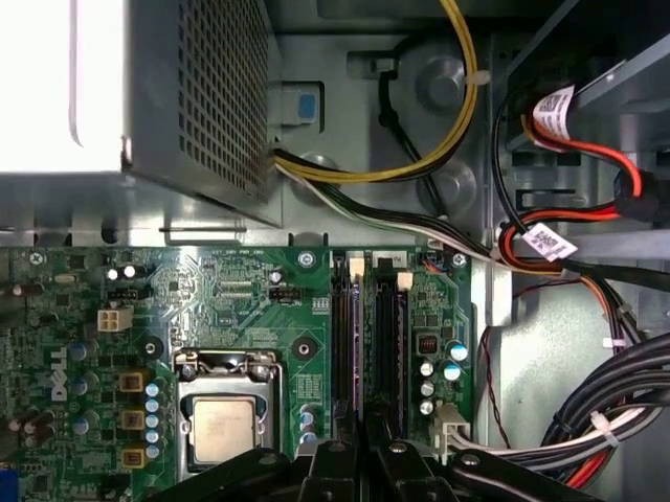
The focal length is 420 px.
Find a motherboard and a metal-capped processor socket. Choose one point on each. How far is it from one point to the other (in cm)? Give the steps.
Motherboard: pixel (157, 363), depth ≈ 20.1 cm
Metal-capped processor socket: pixel (222, 434), depth ≈ 19.5 cm
Offset in the image plane ≈ 4.6 cm
Depth offset = 20.1 - 19.5 = 0.6 cm
Total distance = √(offset in the image plane² + depth offset²) = √(4.6² + 0.6²) = 4.6 cm
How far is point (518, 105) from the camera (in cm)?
16.0
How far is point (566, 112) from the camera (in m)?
0.137
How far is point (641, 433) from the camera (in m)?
0.216
